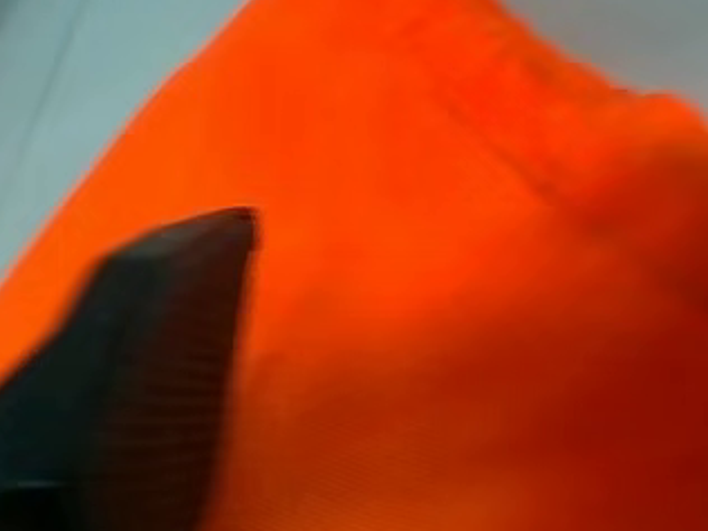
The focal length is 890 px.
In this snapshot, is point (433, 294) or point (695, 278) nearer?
point (695, 278)

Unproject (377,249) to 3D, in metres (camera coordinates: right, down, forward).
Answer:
(0.003, -0.002, 0.119)

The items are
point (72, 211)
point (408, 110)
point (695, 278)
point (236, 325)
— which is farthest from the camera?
point (72, 211)

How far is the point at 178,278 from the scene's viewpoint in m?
0.085

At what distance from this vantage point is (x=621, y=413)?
0.087 metres

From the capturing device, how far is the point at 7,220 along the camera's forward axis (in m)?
0.297

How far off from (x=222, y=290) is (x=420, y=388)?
2.5 centimetres

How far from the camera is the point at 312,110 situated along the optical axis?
153 millimetres

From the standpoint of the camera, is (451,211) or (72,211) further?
(72,211)

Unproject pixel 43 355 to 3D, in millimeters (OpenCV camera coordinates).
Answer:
(-24, 7, 73)

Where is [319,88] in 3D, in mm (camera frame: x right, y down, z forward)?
(-6, -31, 156)

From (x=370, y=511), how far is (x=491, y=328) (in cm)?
2.4

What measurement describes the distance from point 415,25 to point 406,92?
0.60 inches

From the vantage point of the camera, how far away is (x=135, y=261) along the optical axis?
8.6cm

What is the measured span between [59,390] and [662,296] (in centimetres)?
5.5

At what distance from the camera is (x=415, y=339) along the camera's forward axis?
0.351ft

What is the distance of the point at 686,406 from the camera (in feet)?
0.280

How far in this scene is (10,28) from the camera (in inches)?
15.20

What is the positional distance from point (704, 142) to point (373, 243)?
4.8 cm

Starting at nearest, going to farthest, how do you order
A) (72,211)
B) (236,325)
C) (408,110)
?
1. (236,325)
2. (408,110)
3. (72,211)

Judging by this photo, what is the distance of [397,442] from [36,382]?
0.140 ft

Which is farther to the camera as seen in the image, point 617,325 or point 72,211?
point 72,211

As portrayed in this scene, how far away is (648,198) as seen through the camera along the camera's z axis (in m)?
0.088
